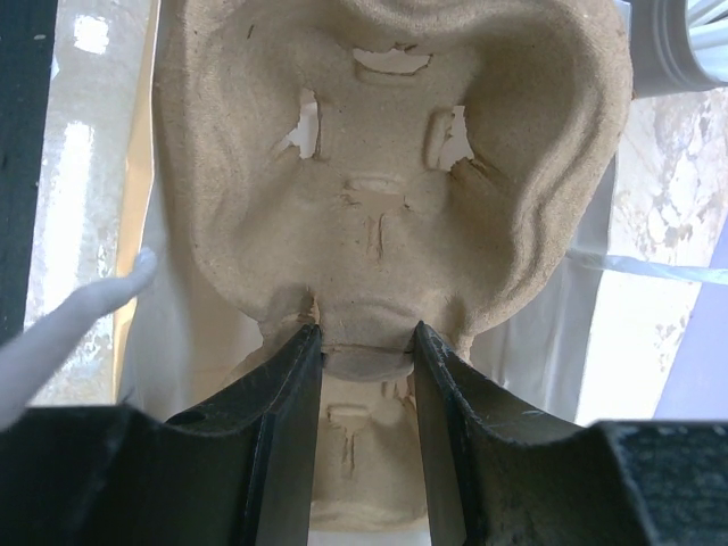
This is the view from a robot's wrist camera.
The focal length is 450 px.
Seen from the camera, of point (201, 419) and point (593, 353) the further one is point (593, 353).
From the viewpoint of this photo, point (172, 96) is 98 mm away.
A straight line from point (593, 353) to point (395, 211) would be 473 mm long.
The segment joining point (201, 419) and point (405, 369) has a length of 85 mm.
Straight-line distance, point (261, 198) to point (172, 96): 35 mm.
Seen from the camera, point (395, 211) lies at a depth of 140 mm.
